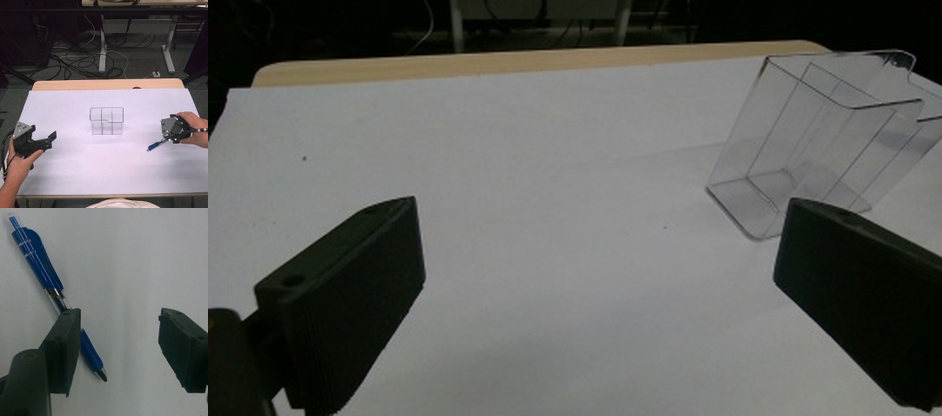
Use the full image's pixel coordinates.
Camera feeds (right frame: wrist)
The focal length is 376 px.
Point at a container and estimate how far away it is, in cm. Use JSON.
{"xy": [812, 137], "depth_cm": 20.1}
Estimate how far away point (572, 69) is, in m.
0.406
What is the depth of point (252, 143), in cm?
26.1
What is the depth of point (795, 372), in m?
0.190
